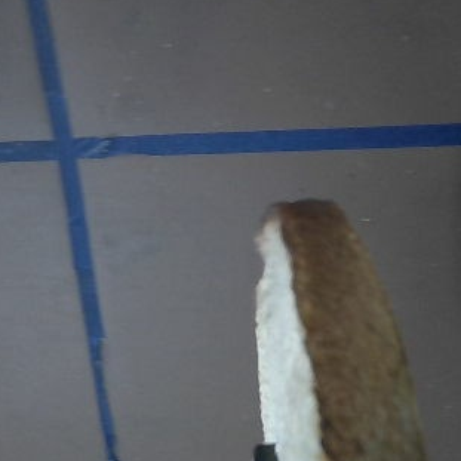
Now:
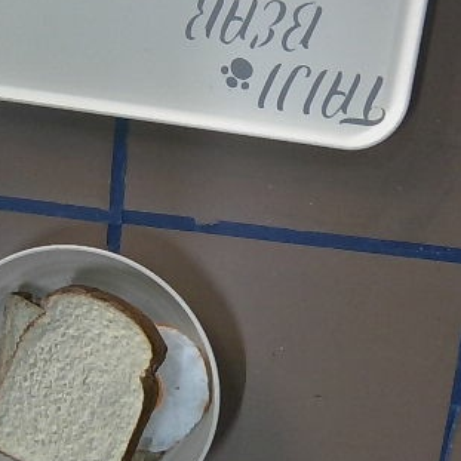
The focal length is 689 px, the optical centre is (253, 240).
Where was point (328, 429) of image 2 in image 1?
out of view
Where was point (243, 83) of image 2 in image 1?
out of view
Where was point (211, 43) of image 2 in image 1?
out of view
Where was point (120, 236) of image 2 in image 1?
out of view
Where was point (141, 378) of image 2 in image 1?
out of view
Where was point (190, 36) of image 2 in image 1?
out of view
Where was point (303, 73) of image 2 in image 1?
out of view
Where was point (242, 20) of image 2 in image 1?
out of view
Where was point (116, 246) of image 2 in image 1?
out of view
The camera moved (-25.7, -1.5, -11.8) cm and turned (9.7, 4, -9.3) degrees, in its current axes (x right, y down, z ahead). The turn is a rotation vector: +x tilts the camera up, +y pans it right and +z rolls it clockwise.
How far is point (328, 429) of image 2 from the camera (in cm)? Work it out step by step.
In image 1: out of view, so can't triangulate
Depth ≈ 47.5 cm
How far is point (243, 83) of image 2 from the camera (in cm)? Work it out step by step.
In image 1: out of view, so can't triangulate
Depth ≈ 44.2 cm
